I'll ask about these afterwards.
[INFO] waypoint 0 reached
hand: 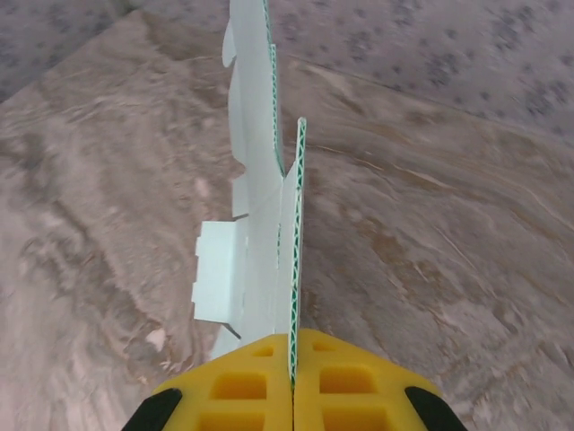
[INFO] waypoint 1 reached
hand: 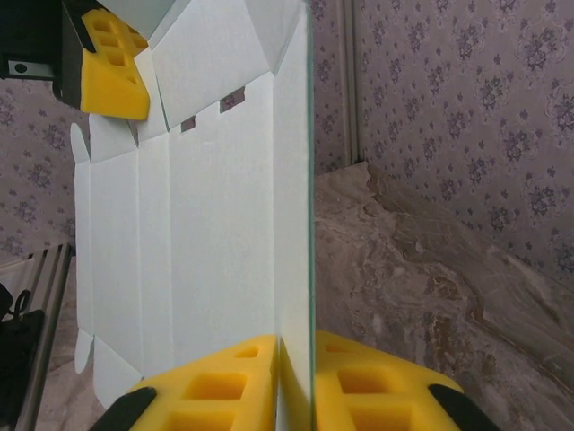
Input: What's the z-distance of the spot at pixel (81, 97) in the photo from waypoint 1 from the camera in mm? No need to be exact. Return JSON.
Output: {"estimate_mm": 190}
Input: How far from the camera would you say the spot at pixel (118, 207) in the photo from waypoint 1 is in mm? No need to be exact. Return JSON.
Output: {"estimate_mm": 230}
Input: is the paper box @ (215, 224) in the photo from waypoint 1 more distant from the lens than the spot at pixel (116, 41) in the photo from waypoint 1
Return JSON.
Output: {"estimate": false}
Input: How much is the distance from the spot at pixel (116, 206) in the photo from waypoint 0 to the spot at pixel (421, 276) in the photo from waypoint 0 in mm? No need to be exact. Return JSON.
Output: {"estimate_mm": 360}
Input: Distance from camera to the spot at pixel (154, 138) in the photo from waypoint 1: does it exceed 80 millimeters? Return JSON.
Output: {"estimate": true}
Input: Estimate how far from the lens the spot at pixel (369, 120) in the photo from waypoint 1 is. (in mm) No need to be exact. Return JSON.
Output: {"estimate_mm": 851}
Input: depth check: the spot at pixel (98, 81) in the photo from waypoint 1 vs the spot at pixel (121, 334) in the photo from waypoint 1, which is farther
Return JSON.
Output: {"estimate": "spot at pixel (121, 334) in the photo from waypoint 1"}
